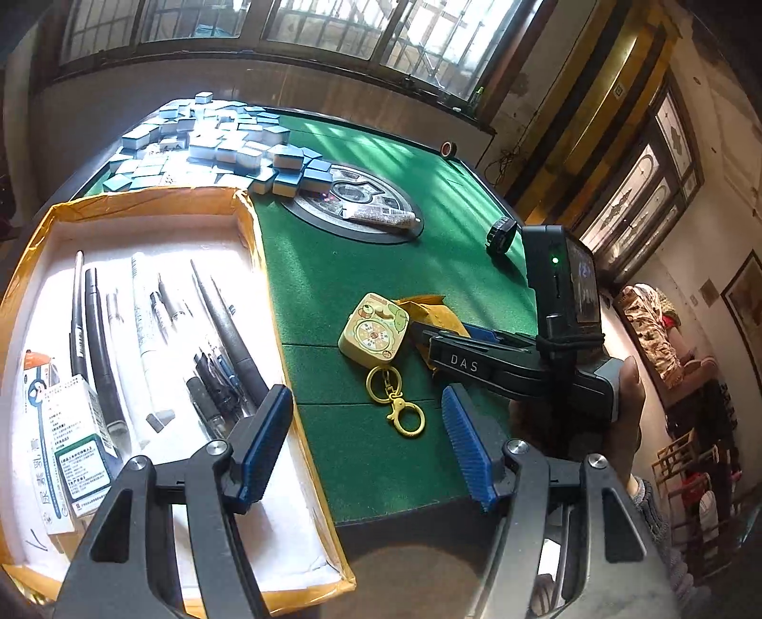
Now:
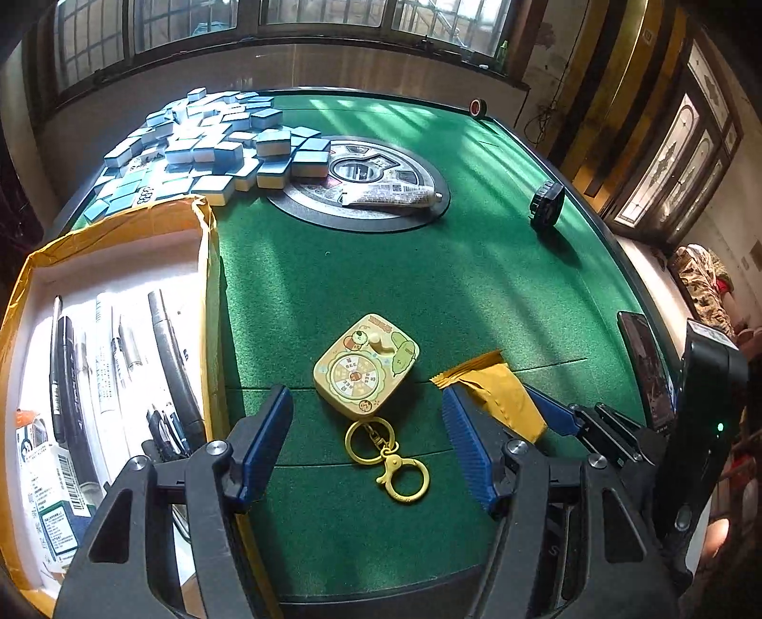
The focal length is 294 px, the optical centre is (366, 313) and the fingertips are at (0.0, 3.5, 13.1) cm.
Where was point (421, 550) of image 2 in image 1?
[424, 477]
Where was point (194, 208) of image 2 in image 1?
[238, 196]
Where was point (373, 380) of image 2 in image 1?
[386, 337]
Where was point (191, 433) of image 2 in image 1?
[242, 369]
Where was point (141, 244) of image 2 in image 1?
[175, 219]
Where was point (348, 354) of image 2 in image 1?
[364, 321]
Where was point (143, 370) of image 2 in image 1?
[188, 320]
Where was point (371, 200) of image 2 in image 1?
[366, 217]
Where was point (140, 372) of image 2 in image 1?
[184, 321]
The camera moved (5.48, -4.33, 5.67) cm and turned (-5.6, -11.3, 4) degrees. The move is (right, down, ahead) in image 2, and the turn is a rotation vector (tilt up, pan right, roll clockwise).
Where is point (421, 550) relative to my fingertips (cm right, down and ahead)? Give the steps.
Same point in image 1: (424, 477)
Lens distortion: too large to triangulate
Depth ≈ 13.0 cm
Right of the camera ≈ 3.3 cm
Down from the camera ≈ 14.1 cm
From the fingertips = (right, down, depth) − fingertips = (3.3, 14.1, 13.0) − (0.0, 3.5, 13.1) = (3.3, 10.6, -0.1) cm
If I closed now, would that point be between the fingertips? no
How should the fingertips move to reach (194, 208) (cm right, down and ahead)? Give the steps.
Same point in image 1: (238, 196)
Lens distortion: too large to triangulate
Depth ≈ 18.4 cm
Right of the camera ≈ -13.0 cm
Down from the camera ≈ -7.9 cm
From the fingertips = (right, down, depth) − fingertips = (-13.0, -7.9, 18.4) − (0.0, 3.5, 13.1) = (-13.0, -11.4, 5.3) cm
If I closed now, would that point be between the fingertips? no
